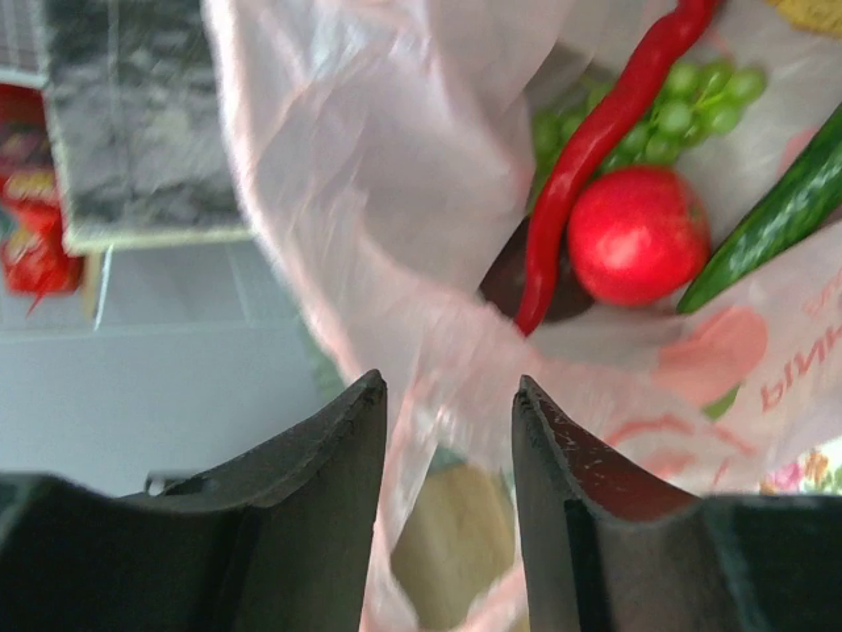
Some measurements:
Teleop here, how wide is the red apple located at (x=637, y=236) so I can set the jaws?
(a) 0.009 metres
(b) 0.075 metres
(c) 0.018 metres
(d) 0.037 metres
b
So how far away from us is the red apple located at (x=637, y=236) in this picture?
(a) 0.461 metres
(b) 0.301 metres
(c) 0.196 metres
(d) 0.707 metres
b
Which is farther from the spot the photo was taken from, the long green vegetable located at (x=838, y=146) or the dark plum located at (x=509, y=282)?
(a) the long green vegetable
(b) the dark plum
b
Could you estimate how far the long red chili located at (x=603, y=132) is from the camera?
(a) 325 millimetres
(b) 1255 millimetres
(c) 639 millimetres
a
